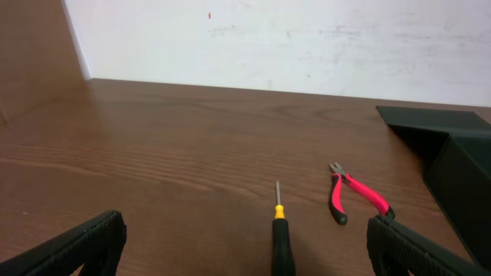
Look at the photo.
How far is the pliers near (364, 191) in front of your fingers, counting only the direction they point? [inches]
7.5 inches from the fingertips.
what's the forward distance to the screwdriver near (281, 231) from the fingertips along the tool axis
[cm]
12.8 centimeters more.
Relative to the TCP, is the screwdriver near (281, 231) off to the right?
yes
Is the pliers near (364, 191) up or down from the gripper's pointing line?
In the gripper's own frame, pointing straight at the pliers near (364, 191) requires the gripper to move down.
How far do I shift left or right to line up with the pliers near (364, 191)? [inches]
Close to 6.1 inches right.
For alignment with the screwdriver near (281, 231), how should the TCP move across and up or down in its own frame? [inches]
It's 1.5 inches right and 5.4 inches down in the gripper's frame.
